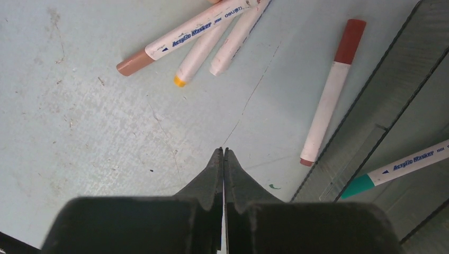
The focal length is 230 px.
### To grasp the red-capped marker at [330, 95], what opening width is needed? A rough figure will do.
about 14 millimetres

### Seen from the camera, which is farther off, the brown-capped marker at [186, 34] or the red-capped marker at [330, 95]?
the red-capped marker

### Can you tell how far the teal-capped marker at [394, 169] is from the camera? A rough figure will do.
about 200 millimetres

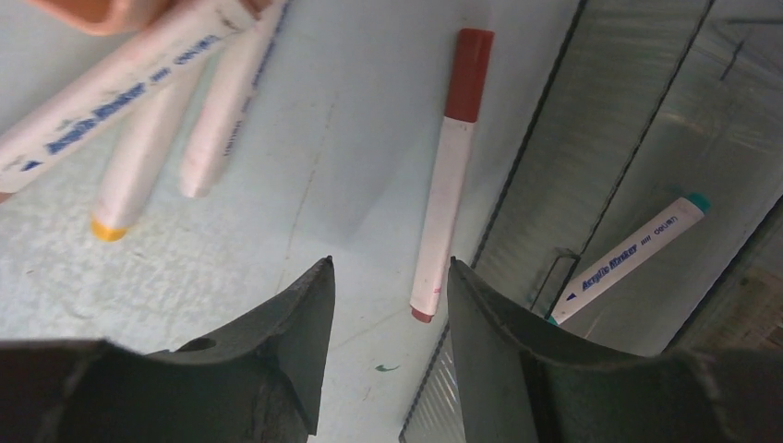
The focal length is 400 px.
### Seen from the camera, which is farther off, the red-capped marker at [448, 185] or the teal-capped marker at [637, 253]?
the teal-capped marker

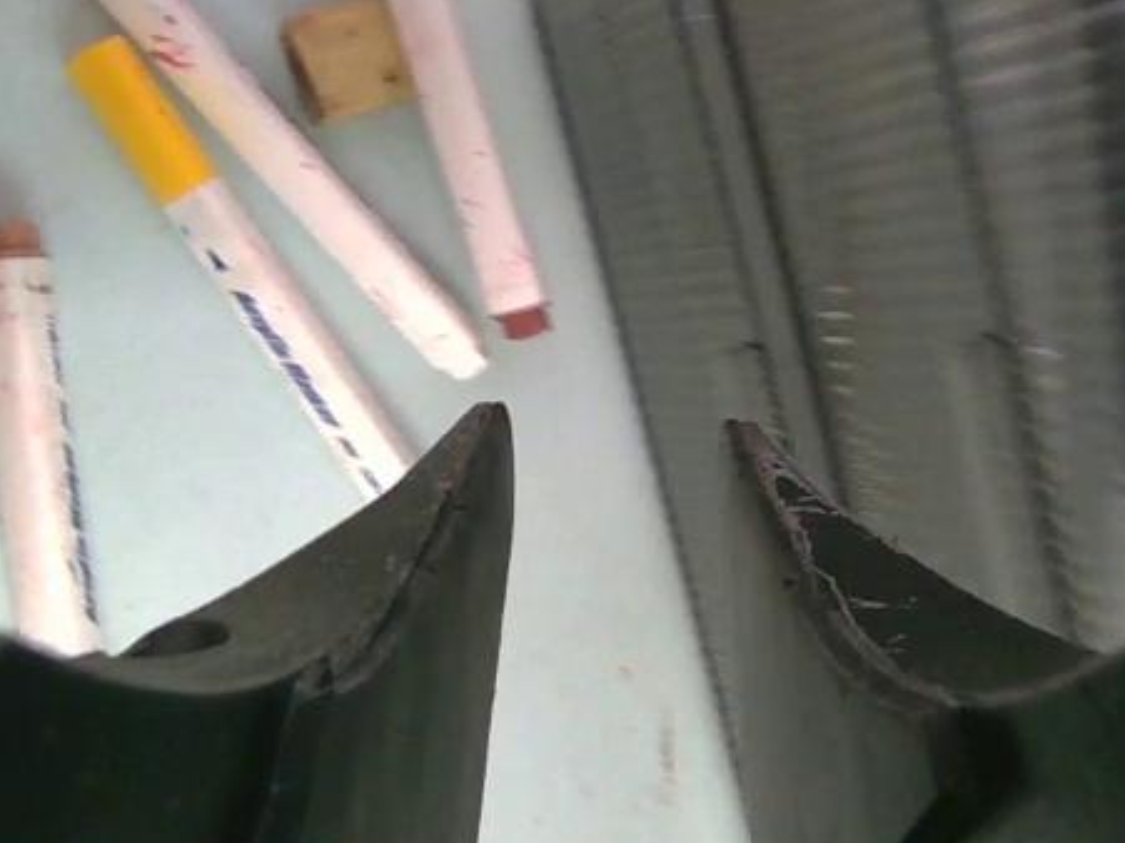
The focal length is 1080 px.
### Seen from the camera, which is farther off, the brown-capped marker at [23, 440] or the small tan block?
the small tan block

